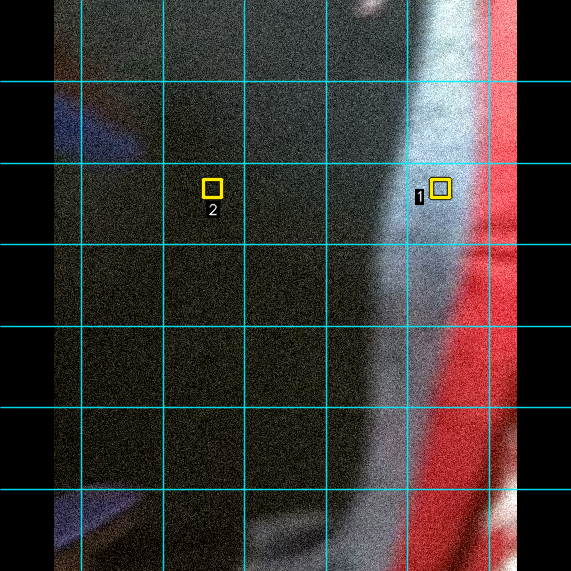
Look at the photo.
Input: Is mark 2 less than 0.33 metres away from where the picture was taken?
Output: yes
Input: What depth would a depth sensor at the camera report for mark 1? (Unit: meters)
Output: From where the picture was taken, mark 1 is about 0.180 metres away.
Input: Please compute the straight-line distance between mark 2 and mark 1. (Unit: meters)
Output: The segment joining mark 2 and mark 1 has a length of 0.084 metres.
